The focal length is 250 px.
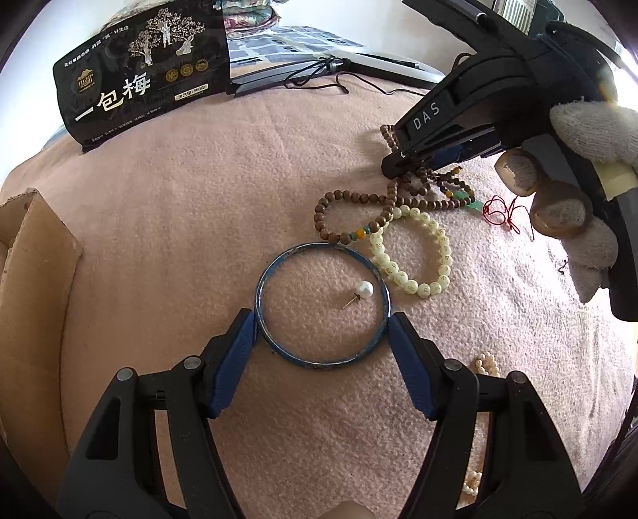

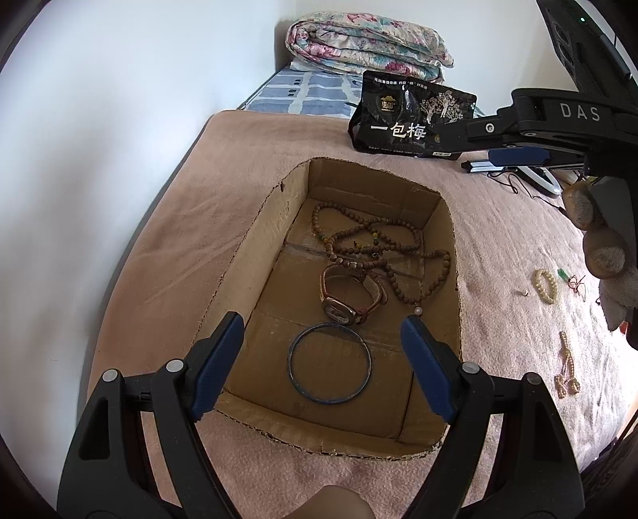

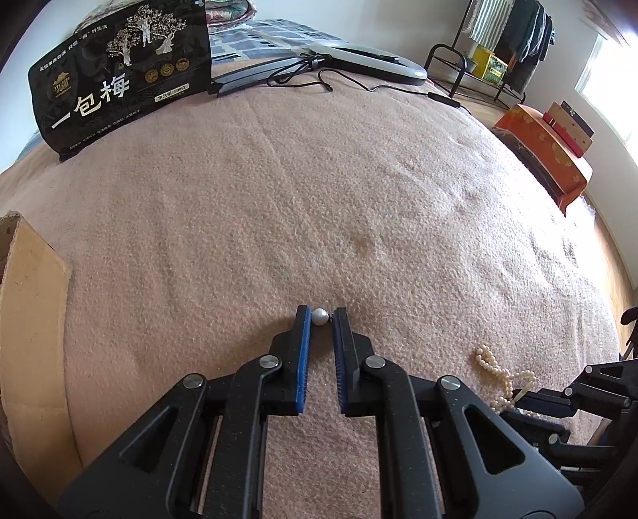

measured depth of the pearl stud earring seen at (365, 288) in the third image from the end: 127 millimeters
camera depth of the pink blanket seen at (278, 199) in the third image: 162 millimeters
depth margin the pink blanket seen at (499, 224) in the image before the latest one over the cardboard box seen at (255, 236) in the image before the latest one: 127 millimeters
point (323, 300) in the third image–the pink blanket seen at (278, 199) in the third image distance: 75 millimeters
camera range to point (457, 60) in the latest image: 1154 millimeters
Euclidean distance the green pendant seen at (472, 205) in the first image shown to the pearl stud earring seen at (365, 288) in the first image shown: 132 millimeters
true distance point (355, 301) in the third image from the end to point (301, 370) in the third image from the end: 45 millimeters
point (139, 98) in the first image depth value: 197 millimeters
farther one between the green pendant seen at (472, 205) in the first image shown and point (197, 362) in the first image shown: The green pendant seen at (472, 205) in the first image shown
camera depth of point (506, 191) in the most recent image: 227 millimeters
